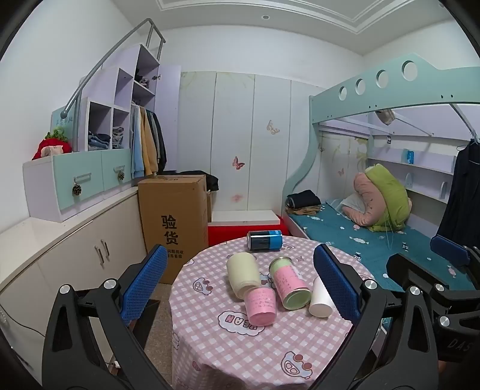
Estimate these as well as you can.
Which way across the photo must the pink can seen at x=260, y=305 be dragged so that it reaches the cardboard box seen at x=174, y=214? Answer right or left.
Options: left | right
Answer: left
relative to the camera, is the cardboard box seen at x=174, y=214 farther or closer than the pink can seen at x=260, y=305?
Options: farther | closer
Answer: farther
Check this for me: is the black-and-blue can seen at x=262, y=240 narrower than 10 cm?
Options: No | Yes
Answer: Yes
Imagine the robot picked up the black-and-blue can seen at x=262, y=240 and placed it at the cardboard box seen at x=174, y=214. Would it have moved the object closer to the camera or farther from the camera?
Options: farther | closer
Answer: farther
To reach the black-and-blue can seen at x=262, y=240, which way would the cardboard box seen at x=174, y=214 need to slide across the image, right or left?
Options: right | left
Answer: right
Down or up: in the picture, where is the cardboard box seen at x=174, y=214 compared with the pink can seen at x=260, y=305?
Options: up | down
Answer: up
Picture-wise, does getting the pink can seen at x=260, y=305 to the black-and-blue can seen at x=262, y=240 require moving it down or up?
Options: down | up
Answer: up
